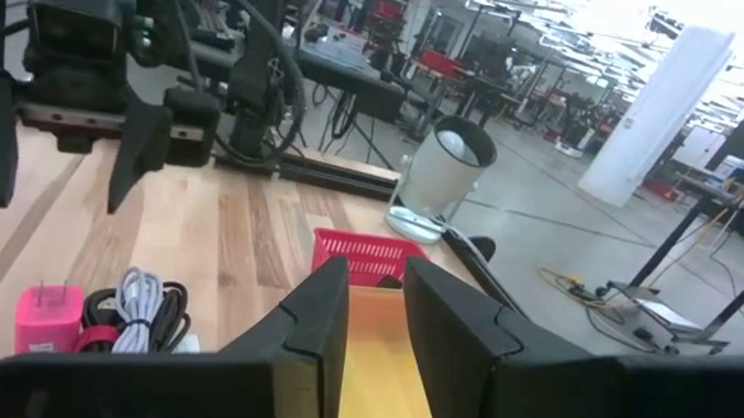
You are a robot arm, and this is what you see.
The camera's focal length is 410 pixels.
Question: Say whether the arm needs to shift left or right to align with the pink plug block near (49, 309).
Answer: Left

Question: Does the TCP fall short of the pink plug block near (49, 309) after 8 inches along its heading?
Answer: No

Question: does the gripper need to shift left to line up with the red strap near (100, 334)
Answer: Yes

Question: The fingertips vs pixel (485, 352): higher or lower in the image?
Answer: Higher

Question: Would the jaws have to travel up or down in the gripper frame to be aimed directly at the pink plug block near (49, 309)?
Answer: Down

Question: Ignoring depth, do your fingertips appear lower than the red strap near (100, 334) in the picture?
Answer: No

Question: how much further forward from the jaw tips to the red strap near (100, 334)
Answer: 119 millimeters

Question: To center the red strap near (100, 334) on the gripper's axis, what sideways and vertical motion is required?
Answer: 163 millimeters to the left / 117 millimeters down

